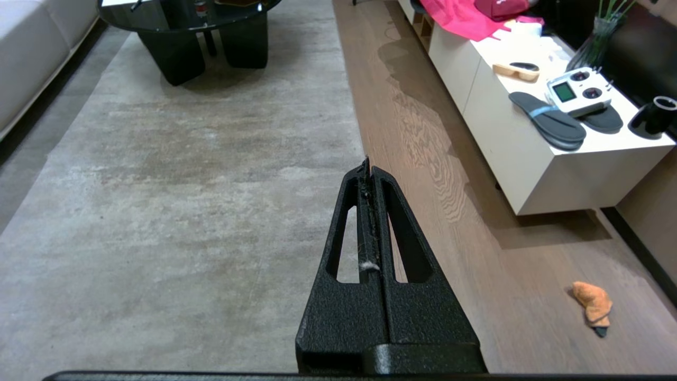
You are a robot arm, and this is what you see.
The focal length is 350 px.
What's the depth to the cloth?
1066 mm

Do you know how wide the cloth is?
87 mm

